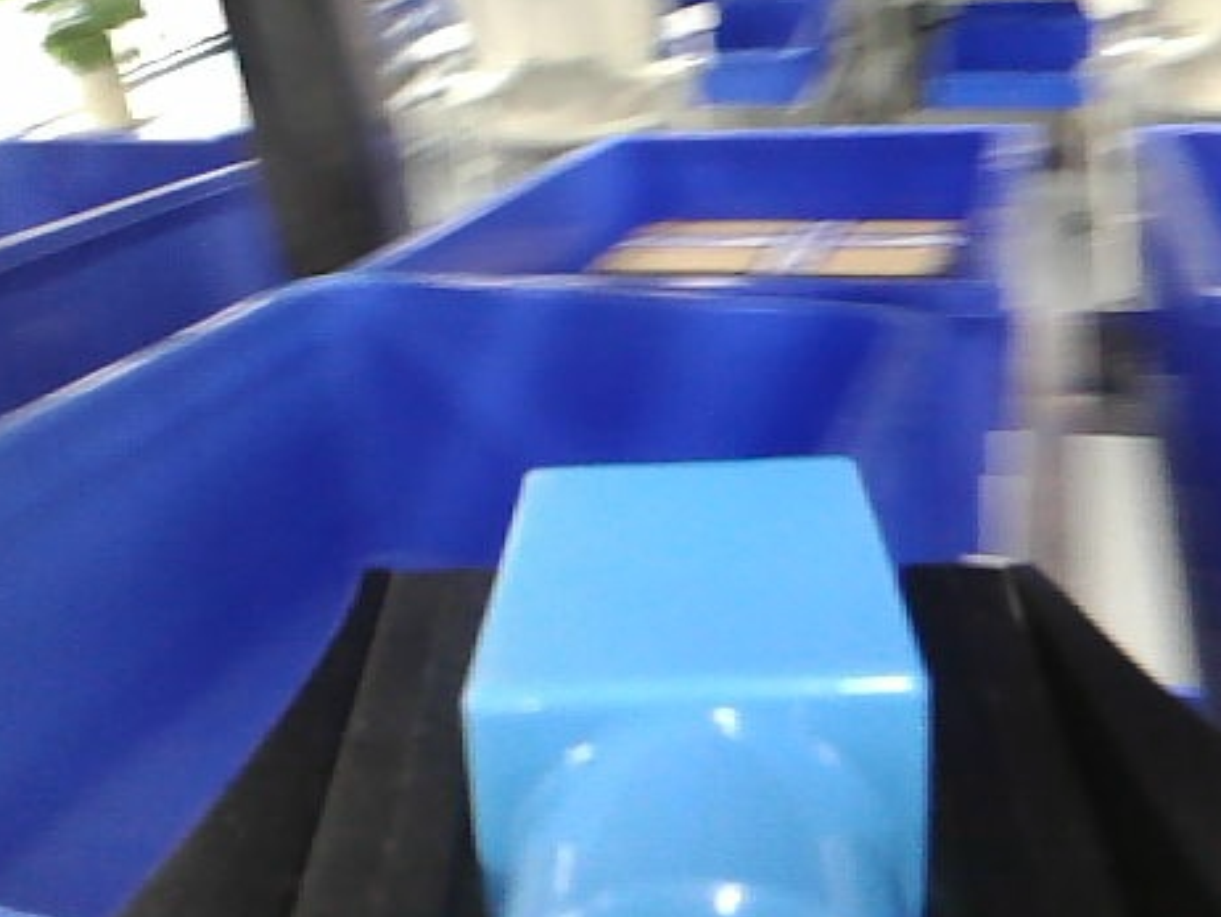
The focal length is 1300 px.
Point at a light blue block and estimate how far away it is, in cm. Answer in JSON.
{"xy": [696, 696], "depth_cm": 8.3}
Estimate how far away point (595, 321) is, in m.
0.628
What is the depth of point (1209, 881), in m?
0.072
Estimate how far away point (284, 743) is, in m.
0.090
